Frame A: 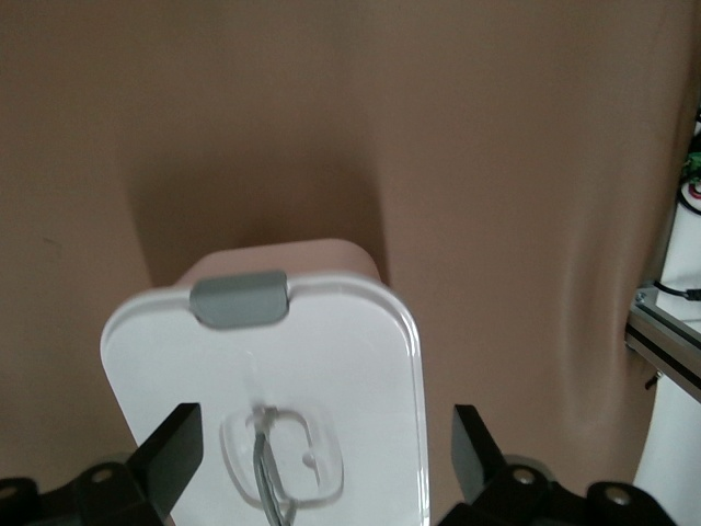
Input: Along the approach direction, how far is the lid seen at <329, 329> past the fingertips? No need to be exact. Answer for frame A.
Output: 16 cm.
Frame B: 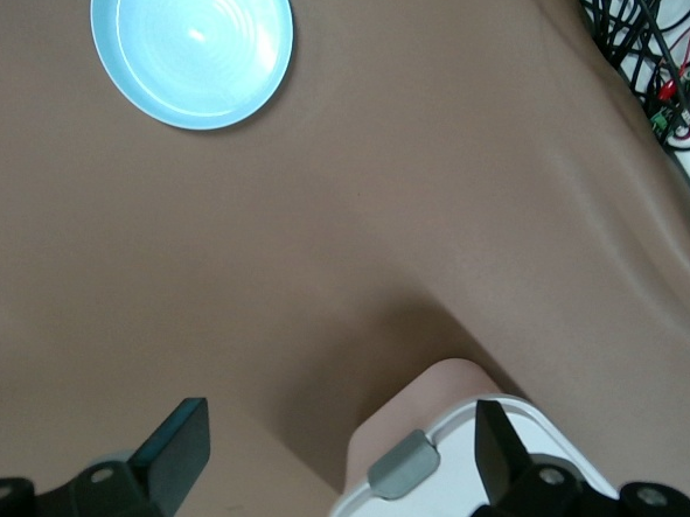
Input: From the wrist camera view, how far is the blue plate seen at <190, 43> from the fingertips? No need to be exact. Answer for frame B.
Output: 42 cm.
